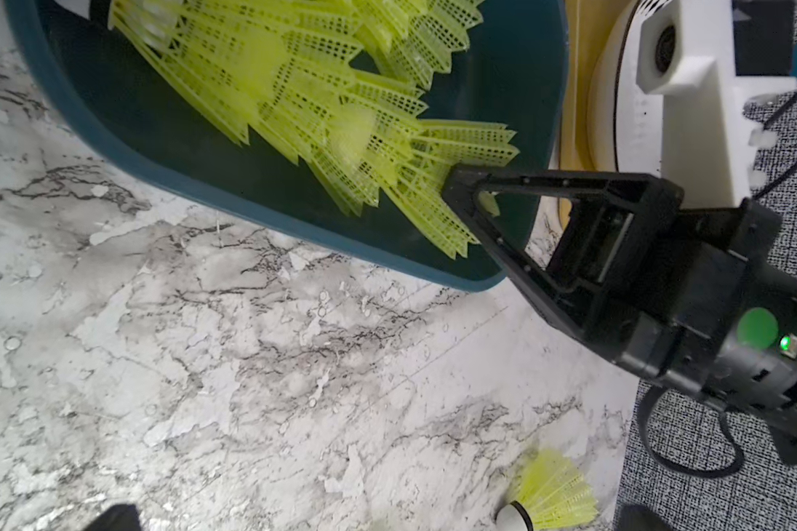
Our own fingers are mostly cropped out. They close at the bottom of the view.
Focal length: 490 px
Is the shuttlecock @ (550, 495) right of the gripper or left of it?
Right.

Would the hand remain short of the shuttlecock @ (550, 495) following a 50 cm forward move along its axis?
No.

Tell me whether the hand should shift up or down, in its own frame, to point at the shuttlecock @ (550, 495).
Down.

